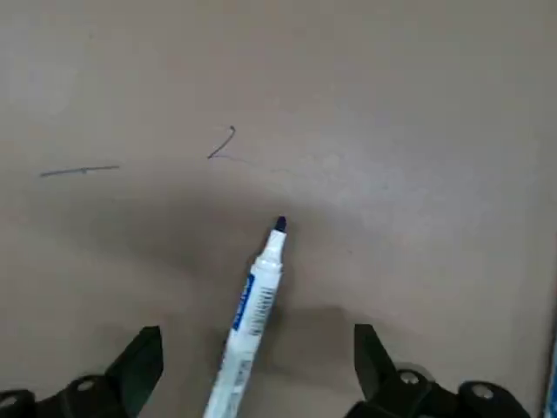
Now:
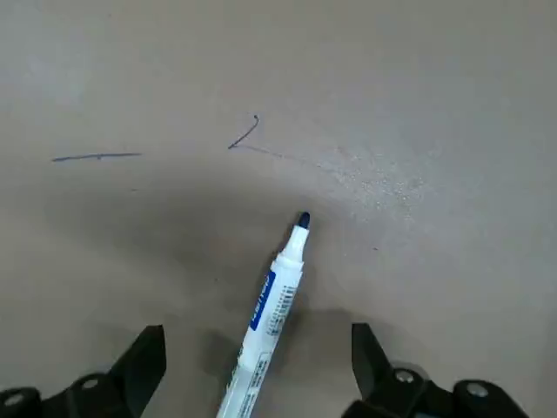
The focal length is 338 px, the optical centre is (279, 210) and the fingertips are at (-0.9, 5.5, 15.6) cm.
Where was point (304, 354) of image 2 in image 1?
[287, 352]
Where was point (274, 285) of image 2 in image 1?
[254, 287]
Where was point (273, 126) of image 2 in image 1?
[249, 136]
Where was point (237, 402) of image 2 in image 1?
[223, 400]
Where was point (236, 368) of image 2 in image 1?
[221, 368]
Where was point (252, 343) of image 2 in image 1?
[235, 343]
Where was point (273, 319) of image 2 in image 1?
[254, 319]
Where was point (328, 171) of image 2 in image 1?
[303, 177]
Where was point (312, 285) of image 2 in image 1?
[291, 284]
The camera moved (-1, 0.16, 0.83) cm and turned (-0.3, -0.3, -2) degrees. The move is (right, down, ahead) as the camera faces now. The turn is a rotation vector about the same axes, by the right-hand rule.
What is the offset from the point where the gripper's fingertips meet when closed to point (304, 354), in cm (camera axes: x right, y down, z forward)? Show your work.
Same point in image 1: (287, 352)
Lens distortion: small
Corrected for the turn = (287, 352) rotated by (0.3, 0.3, 2) degrees = (284, 350)
Shift in x = 284 − 304 = -20 px
Pixels from centre = 284 − 279 = 5 px
Depth = (focal length × move right − pixels from centre × move ahead) / shift = (338 × (-1) − 5 × 0.83) / (-20) = (-338 − 4.15) / (-20) = -342.15 / (-20) = 17.1 cm
Right of the camera = (x − centre x) × depth / focal length = (304 − 279) × 17.1 / 338 = 1.3 cm
Down from the camera = (y − centre y) × depth / focal length = (354 − 210) × 17.1 / 338 = 7.3 cm
Offset = (right, down, depth) − fingertips = (1.3, 7.3, 17.1) − (-0.9, 5.5, 15.6) = (2.2, 1.8, 1.5) cm
If I closed now, would that point be between the fingertips? no
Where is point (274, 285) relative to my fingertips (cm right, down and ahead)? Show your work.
Same point in image 1: (254, 287)
Lens distortion: small
Corrected for the turn = (254, 287) rotated by (0.3, 0.3, 2) degrees = (253, 284)
Shift in x = 253 − 274 = -21 px
Pixels from centre = 253 − 279 = -26 px
Depth = (focal length × move right − pixels from centre × move ahead) / shift = (338 × (-1) − (-26) × 0.83) / (-21) = (-338 − (-21.58)) / (-21) = -316.42 / (-21) = 15.1 cm
Right of the camera = (x − centre x) × depth / focal length = (274 − 279) × 15.1 / 338 = -0.2 cm
Down from the camera = (y − centre y) × depth / focal length = (285 − 210) × 15.1 / 338 = 3.4 cm
Offset = (right, down, depth) − fingertips = (-0.2, 3.4, 15.1) − (-0.9, 5.5, 15.6) = (0.7, -2.1, -0.5) cm
If I closed now, would that point be between the fingertips? no
